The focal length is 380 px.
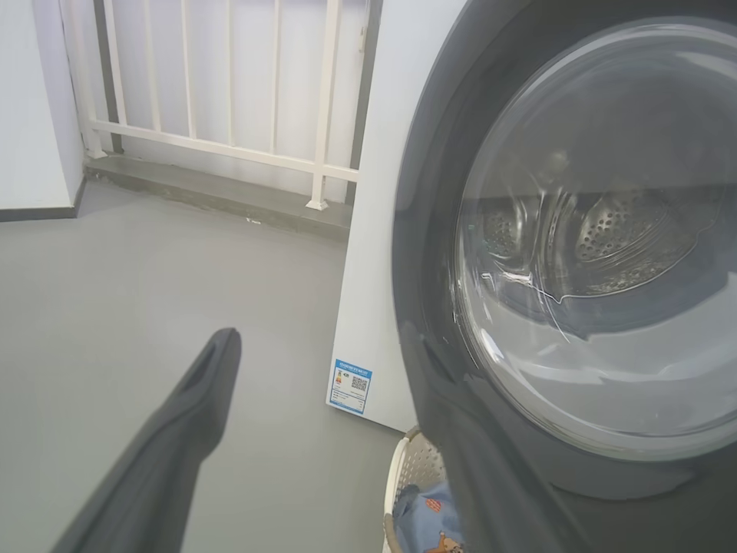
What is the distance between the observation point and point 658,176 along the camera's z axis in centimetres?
46.0

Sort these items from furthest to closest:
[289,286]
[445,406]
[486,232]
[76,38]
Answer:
[76,38] > [289,286] > [486,232] > [445,406]

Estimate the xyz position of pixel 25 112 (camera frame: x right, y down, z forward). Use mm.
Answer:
(-1072, -520, 1074)

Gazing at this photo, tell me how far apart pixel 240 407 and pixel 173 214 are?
3.425 feet

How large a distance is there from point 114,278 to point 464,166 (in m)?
0.994

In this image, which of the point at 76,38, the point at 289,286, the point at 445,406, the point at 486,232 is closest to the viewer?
the point at 445,406

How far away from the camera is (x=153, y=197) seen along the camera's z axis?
62.39 inches

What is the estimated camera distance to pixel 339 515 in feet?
1.795

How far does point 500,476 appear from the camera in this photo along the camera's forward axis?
6.2 centimetres

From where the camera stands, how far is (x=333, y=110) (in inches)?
54.57

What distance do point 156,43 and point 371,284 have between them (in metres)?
1.462

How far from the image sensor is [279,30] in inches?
50.58

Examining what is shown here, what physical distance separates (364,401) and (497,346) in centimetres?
25.4

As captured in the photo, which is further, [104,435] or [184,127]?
[184,127]

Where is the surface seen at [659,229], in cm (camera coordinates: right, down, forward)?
(34.9, -5.6, 48.3)

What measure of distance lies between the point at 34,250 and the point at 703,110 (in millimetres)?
1507

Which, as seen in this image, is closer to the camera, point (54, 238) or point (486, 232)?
point (486, 232)

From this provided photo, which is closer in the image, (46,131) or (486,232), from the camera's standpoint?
(486,232)

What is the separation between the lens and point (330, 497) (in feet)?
1.872

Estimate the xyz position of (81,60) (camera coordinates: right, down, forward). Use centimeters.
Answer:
(-113.2, -86.2, 139.3)

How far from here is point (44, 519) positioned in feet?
1.479

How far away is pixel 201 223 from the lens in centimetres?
141.6

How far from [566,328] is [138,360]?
79.0 centimetres
